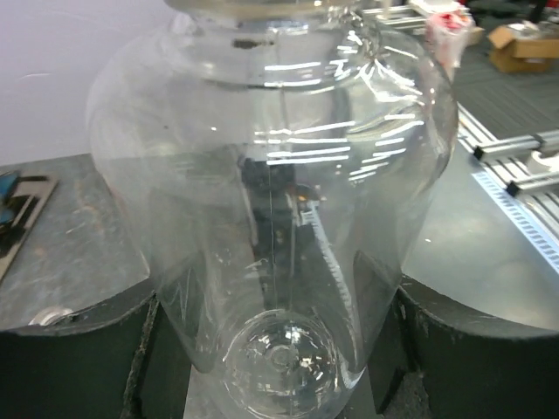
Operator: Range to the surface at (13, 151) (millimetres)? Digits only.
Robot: 768
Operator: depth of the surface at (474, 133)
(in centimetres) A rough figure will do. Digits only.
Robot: 80
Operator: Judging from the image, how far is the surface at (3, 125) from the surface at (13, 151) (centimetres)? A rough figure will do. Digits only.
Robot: 7
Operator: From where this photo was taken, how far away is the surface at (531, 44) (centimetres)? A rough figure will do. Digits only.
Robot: 232
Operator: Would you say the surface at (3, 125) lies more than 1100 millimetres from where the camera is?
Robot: no
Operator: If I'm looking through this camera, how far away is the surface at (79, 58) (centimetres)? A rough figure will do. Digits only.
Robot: 66
